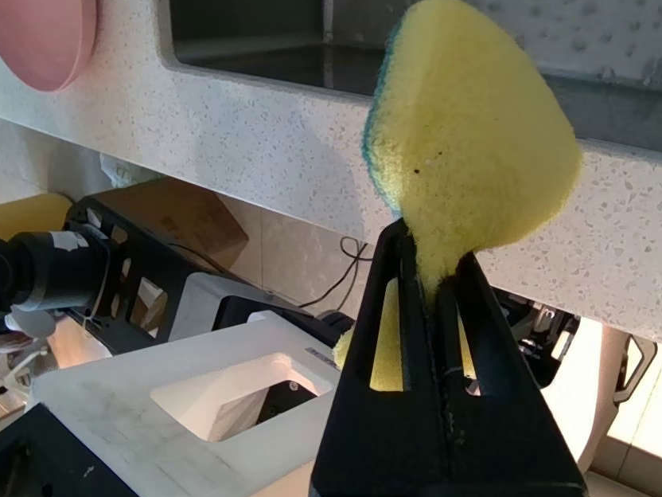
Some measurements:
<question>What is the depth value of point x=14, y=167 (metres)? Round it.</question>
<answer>About 2.68 metres.</answer>
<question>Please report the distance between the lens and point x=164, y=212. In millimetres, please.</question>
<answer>About 1648 millimetres.</answer>
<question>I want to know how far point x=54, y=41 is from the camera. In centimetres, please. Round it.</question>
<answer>Close to 52 centimetres.</answer>
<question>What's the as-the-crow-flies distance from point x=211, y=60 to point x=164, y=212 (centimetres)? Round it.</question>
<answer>125 centimetres or so.</answer>
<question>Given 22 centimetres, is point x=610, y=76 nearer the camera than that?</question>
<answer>No.</answer>
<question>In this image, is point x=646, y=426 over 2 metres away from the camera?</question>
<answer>No.</answer>
